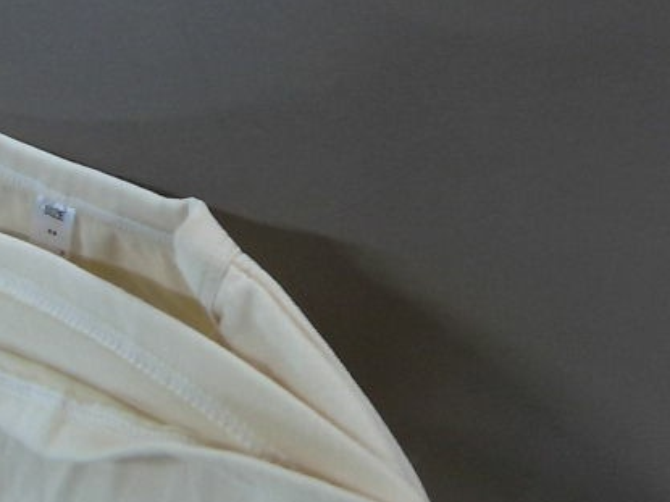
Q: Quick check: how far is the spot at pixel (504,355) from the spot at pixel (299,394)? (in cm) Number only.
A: 7.9
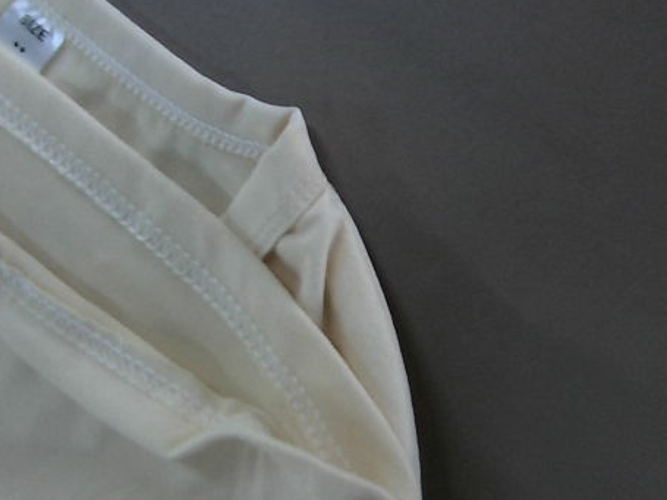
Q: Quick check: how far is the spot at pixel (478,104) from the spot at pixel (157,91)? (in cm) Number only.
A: 9.0
